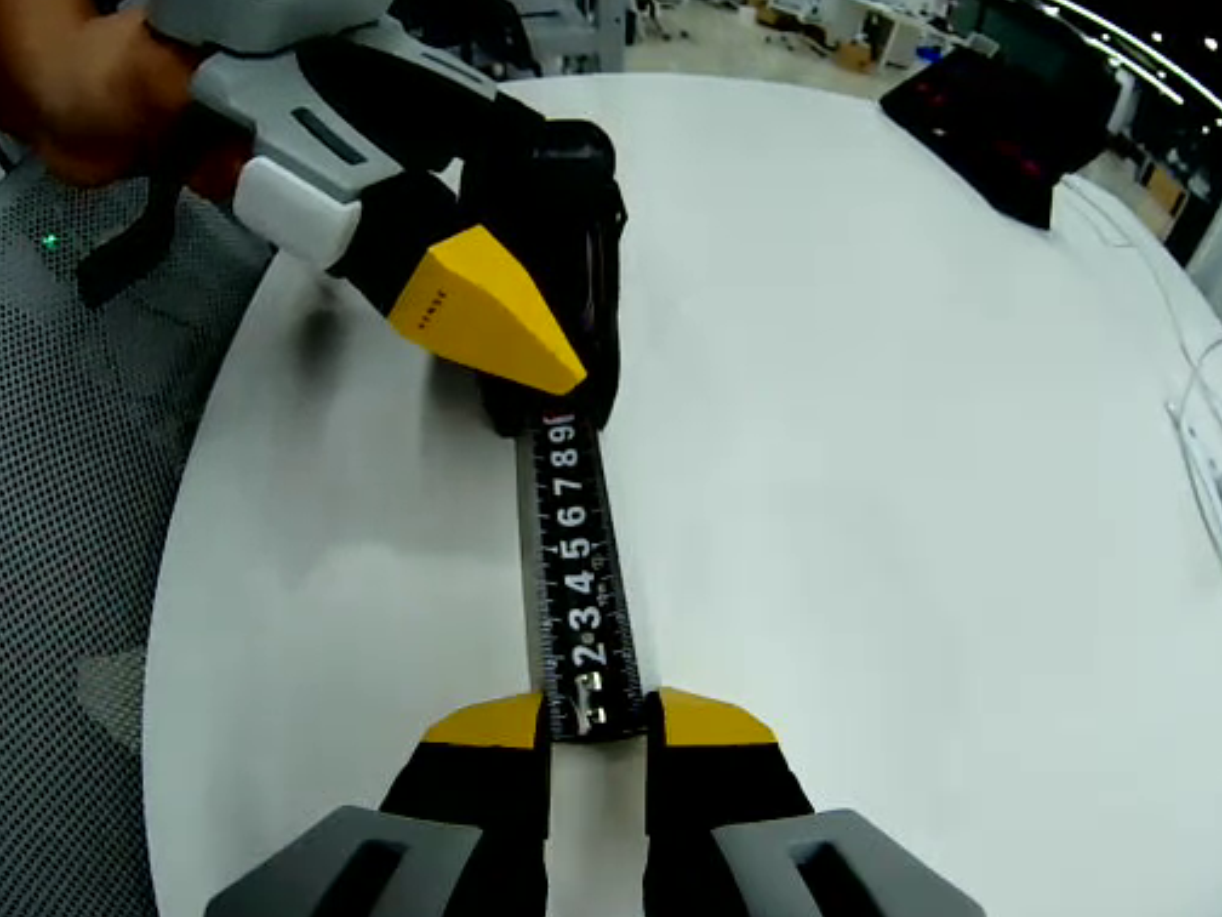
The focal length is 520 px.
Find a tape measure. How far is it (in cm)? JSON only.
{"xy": [590, 682], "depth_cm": 10.7}
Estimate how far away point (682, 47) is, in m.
2.612
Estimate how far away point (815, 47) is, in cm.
289.9
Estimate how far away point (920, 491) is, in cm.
15.6
